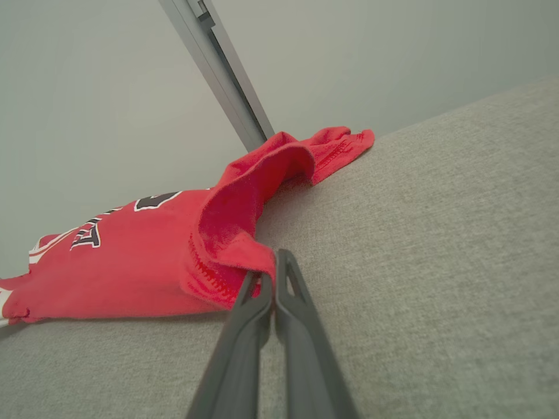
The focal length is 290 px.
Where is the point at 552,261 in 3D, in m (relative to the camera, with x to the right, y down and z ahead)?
(0.096, 0.018, 0.101)

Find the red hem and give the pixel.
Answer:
(239, 251)

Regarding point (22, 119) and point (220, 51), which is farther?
point (22, 119)

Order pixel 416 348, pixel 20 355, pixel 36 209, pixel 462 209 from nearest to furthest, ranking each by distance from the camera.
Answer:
pixel 416 348
pixel 462 209
pixel 20 355
pixel 36 209

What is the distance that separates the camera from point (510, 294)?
0.098m

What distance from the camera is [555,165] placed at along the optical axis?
0.436 ft

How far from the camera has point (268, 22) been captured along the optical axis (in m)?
0.440

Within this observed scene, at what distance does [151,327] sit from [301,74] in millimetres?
444

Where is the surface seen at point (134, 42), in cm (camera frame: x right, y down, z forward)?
(-23.7, -27.2, 47.1)

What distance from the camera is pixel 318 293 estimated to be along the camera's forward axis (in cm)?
13.3

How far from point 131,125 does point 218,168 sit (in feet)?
0.604

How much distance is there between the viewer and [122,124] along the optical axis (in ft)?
1.818

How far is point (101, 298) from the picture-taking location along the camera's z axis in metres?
0.177

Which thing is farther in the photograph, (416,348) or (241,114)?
(241,114)

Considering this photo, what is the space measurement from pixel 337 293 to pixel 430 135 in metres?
0.138

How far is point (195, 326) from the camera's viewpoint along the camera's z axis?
0.492 feet

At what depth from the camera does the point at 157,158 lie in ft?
1.955

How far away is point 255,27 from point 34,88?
42.9 centimetres
